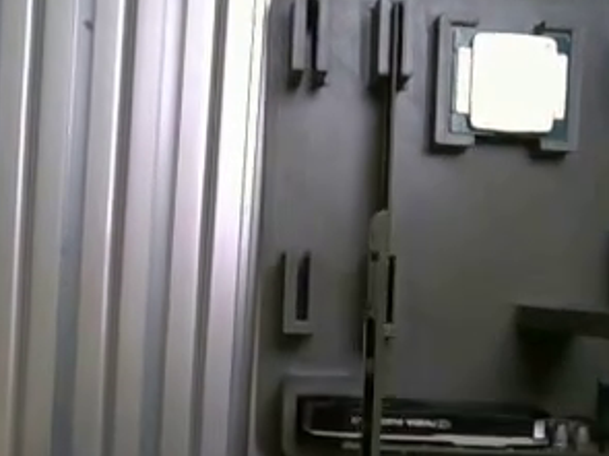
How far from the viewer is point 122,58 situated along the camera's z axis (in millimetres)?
374

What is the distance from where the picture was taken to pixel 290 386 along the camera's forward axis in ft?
1.09

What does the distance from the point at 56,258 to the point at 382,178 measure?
0.487ft

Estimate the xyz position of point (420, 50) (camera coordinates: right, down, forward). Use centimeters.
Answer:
(5.1, -7.8, 37.6)

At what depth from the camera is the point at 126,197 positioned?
36.7cm

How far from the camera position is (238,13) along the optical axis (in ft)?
1.25

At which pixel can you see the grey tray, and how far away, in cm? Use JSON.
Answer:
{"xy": [331, 209], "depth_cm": 36.7}

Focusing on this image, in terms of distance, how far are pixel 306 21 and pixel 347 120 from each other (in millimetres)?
46

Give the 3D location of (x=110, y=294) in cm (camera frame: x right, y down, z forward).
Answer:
(-8.7, 3.0, 36.3)

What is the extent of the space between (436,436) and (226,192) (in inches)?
5.83

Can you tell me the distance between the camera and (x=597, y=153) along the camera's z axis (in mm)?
380

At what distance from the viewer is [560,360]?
37.0cm

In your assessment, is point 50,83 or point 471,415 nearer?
point 471,415

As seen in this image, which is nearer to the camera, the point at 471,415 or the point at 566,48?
the point at 471,415

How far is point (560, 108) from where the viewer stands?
1.205 ft

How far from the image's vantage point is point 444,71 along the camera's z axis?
0.37 meters

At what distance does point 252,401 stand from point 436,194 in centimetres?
12.5
